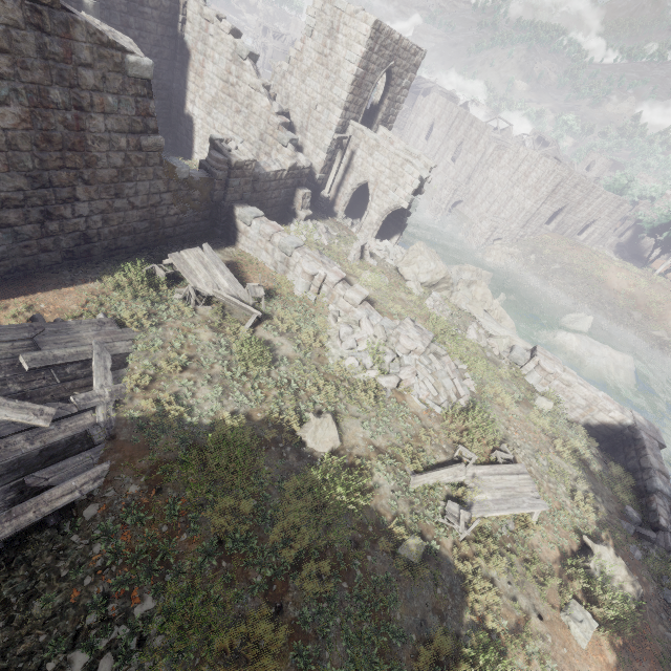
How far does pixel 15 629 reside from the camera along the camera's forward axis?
4.84 metres

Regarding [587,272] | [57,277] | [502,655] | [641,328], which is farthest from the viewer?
[587,272]

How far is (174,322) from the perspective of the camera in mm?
10281

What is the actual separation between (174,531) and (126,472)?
1.58 meters

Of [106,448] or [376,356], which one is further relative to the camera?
[376,356]

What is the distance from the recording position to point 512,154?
1564 inches

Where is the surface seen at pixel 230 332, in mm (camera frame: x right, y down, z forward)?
(-3342, -83, 10641)

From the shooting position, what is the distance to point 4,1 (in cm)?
631

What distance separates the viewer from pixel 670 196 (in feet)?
164

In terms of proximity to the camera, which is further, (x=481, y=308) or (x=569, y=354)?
(x=569, y=354)

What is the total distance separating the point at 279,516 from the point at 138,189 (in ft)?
34.9

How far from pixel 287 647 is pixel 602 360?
2877cm

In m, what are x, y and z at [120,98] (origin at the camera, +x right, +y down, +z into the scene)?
(-5.65, -6.23, 8.80)

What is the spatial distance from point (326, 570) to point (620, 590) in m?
7.12

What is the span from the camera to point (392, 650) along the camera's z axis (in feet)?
20.0

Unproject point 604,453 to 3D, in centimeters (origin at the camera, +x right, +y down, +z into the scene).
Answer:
(1141, 500, 1423)

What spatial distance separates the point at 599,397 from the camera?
14555 mm

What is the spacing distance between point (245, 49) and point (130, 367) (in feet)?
53.3

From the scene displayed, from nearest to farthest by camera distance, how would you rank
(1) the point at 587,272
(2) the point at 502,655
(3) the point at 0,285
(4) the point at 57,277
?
1. (2) the point at 502,655
2. (3) the point at 0,285
3. (4) the point at 57,277
4. (1) the point at 587,272

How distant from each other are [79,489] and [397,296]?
45.1 feet

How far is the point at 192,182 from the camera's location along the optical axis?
485 inches

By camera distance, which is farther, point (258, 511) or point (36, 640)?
point (258, 511)

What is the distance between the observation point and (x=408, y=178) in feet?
63.0
